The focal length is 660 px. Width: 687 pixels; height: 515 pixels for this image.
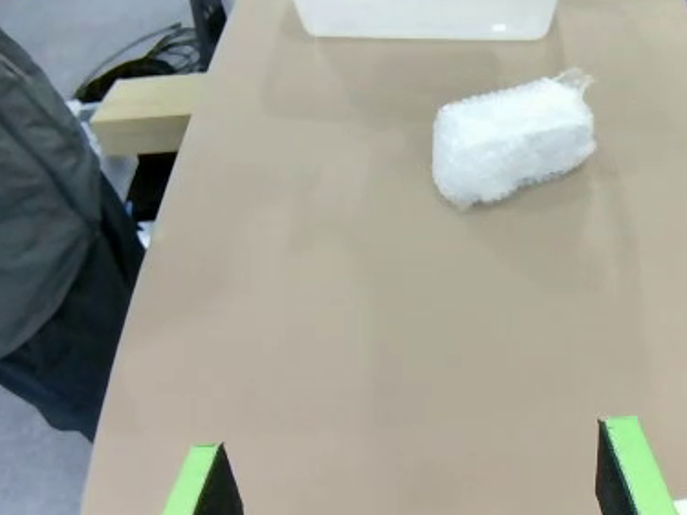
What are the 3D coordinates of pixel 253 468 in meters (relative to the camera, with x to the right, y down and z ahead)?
(-0.074, 0.168, 0.514)

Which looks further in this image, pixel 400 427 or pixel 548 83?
pixel 548 83

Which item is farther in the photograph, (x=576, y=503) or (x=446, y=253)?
(x=446, y=253)

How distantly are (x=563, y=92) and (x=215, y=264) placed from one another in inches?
14.22

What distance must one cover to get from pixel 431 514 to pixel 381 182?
0.319 metres

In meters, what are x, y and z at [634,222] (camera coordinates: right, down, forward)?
(0.274, -0.033, 0.587)

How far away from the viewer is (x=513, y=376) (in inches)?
20.67

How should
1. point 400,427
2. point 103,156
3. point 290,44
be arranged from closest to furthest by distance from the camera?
point 400,427 < point 290,44 < point 103,156

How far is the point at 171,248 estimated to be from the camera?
638 mm

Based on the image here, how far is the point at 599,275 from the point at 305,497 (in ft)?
1.043

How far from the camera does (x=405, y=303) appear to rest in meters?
0.574

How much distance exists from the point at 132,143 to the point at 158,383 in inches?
53.23

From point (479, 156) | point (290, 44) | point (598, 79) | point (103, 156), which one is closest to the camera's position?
point (479, 156)

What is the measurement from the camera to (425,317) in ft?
1.853

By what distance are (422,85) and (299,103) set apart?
5.36 inches

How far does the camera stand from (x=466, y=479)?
48.7 cm

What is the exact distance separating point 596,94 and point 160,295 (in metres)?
0.501

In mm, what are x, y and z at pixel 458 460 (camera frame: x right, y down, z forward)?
(88, 158, 495)

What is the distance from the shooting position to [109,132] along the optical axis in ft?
5.744

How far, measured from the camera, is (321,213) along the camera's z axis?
2.089ft

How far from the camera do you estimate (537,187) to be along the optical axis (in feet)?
2.037

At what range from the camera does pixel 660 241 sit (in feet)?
1.877
